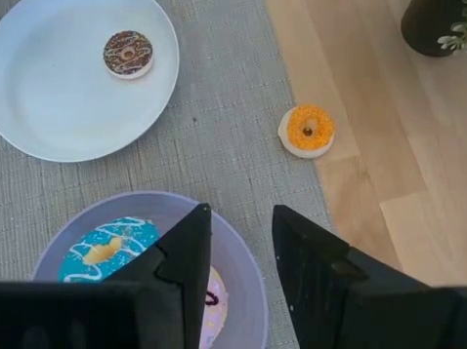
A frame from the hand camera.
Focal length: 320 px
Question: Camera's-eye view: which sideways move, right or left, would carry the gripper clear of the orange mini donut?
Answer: Left

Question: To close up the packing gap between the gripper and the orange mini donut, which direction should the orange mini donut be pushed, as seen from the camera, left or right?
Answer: Left

